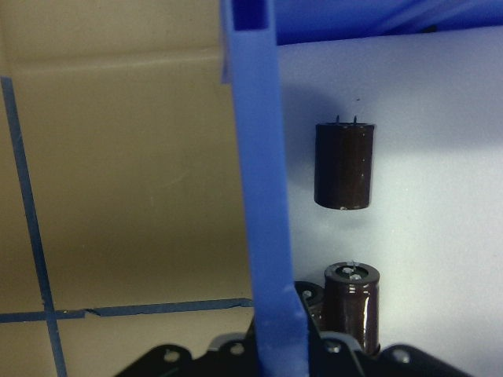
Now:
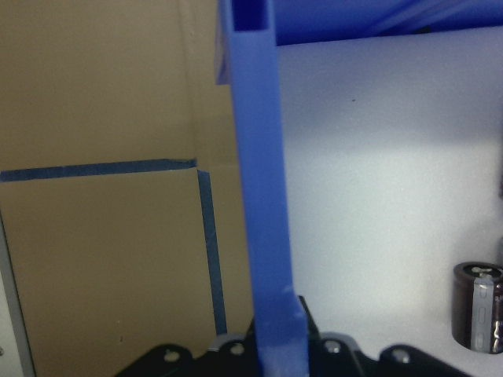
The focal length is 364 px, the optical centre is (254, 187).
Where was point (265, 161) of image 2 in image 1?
moved
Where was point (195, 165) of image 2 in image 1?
out of view
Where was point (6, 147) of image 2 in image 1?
out of view
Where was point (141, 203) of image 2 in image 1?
out of view
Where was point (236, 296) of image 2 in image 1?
[45, 197]
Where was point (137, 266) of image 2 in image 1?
out of view
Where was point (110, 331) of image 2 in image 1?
out of view
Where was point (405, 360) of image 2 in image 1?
on the gripper
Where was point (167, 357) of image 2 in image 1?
on the gripper
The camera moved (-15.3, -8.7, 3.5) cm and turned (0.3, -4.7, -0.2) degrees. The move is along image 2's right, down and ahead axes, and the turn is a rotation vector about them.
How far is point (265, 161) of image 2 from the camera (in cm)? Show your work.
Same point in image 1: it moved, so can't triangulate
Depth by eye ~ 10.1 cm
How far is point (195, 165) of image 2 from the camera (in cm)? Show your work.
Same point in image 1: out of view, so can't triangulate
Depth by eye ~ 30.8 cm
